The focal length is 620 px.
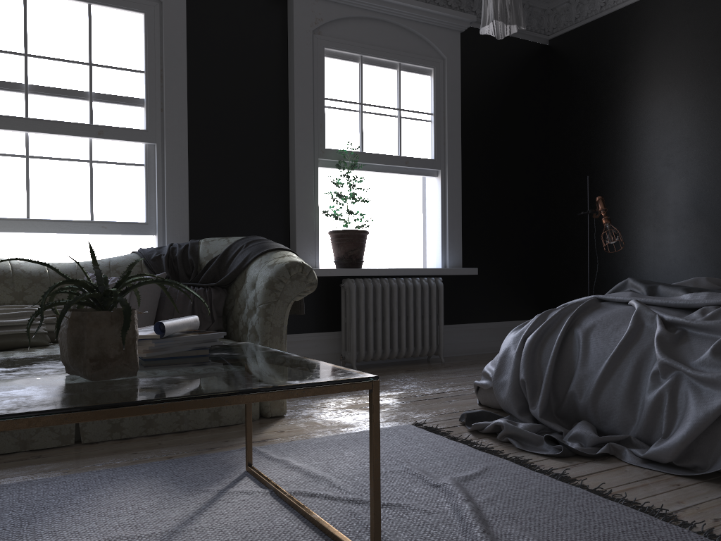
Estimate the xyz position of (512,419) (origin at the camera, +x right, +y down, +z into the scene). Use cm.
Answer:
(85, 76, 348)

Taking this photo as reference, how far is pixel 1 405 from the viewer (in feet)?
4.63

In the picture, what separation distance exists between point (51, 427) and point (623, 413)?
282cm

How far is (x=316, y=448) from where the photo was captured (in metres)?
3.06

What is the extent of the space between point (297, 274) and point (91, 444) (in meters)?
1.46

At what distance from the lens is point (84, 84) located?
4.67m

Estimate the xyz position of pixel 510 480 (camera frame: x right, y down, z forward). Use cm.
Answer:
(61, 81, 255)

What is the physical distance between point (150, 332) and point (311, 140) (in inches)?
147

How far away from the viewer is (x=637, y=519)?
2.14 meters

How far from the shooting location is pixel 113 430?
3271mm

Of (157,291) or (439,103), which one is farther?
(439,103)

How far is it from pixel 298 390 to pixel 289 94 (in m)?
4.38

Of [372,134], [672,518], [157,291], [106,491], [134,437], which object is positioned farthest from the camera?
[372,134]

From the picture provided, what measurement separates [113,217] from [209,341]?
117 inches

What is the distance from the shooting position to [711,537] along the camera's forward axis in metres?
2.00

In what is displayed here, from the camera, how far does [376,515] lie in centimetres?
177

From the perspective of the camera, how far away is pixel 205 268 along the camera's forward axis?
4.30 metres

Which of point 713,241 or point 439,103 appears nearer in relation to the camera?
point 713,241

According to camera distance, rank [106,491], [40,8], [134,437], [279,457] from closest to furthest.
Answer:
[106,491] → [279,457] → [134,437] → [40,8]

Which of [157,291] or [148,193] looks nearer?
[157,291]

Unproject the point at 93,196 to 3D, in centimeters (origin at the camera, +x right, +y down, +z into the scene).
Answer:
(-203, -66, 476)

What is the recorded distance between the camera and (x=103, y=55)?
15.5 ft

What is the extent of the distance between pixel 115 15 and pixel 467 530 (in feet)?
14.9
